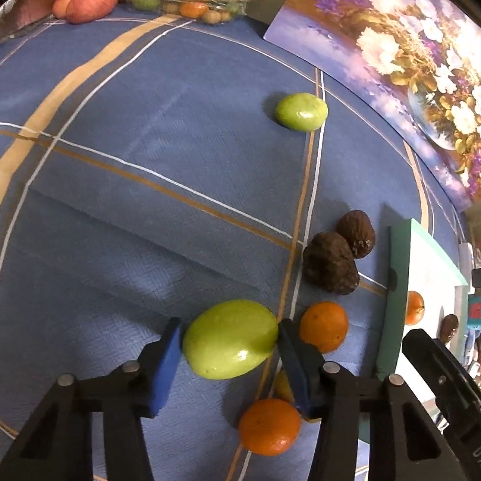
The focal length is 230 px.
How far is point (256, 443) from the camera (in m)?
0.101
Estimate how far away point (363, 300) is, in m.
0.174
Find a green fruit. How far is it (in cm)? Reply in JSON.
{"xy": [231, 337], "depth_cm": 10.1}
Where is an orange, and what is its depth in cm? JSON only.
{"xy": [271, 424], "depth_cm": 10.3}
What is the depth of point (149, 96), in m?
0.138
